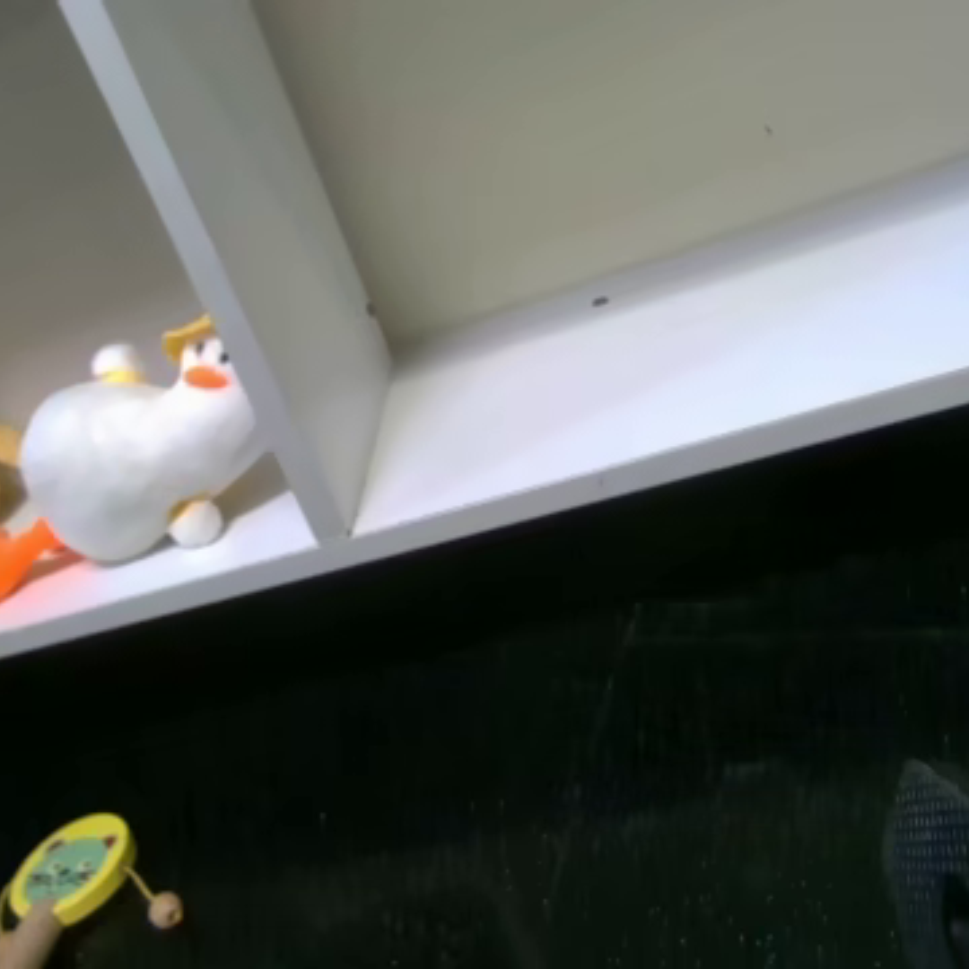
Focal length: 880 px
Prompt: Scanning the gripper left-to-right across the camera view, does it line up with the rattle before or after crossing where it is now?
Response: Before

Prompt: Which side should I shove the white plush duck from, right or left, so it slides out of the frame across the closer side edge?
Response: Right

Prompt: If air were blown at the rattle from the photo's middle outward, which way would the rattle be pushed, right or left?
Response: Left

